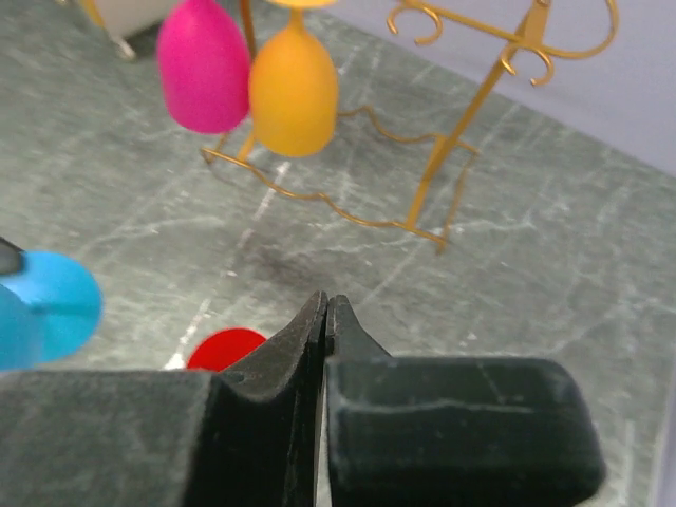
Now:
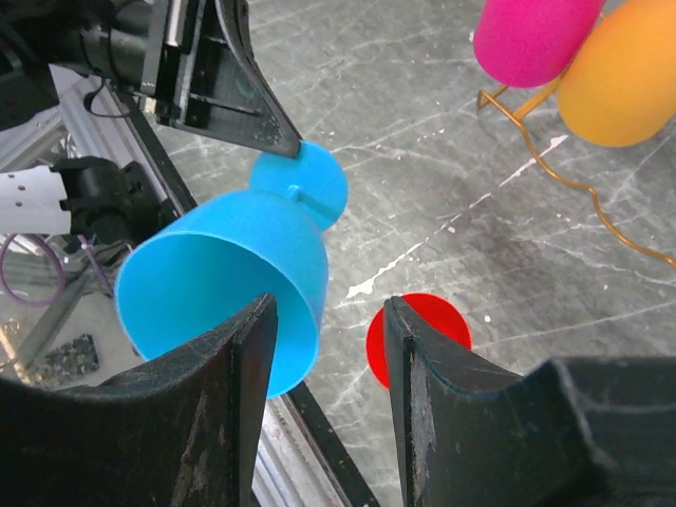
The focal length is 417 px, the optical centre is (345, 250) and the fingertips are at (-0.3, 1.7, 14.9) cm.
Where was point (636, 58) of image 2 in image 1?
[285, 87]
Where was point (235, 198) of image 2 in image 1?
out of view
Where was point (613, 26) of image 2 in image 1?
[261, 67]
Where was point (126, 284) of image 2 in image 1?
out of view
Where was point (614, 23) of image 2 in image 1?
[260, 67]
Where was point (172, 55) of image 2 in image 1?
out of view
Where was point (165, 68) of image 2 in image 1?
out of view
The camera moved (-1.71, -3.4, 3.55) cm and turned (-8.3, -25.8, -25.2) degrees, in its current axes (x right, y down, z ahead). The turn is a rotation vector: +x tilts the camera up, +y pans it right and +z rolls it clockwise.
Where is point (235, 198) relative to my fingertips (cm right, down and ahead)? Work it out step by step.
Same point in image 1: out of view, so can't triangulate
Depth by eye ≈ 18.9 cm
Right of the camera = (x − centre x) × depth ÷ focal length = (235 − 345) × 18.9 ÷ 417 = -5.0 cm
Down from the camera = (y − centre y) × depth ÷ focal length = (198 − 250) × 18.9 ÷ 417 = -2.4 cm
Offset = (right, down, depth) − fingertips = (-5.0, -2.4, 18.9) − (-0.3, 1.7, 14.9) = (-4.7, -4.1, 4.0) cm
Between the fingers? no
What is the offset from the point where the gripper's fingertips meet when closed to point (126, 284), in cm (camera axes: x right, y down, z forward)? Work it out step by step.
Same point in image 1: out of view, so can't triangulate
Depth by eye ≈ 16.6 cm
Right of the camera = (x − centre x) × depth ÷ focal length = (126 − 345) × 16.6 ÷ 417 = -8.7 cm
Down from the camera = (y − centre y) × depth ÷ focal length = (284 − 250) × 16.6 ÷ 417 = 1.4 cm
Offset = (right, down, depth) − fingertips = (-8.7, 1.4, 16.6) − (-0.3, 1.7, 14.9) = (-8.4, -0.3, 1.7) cm
Between the fingers? no
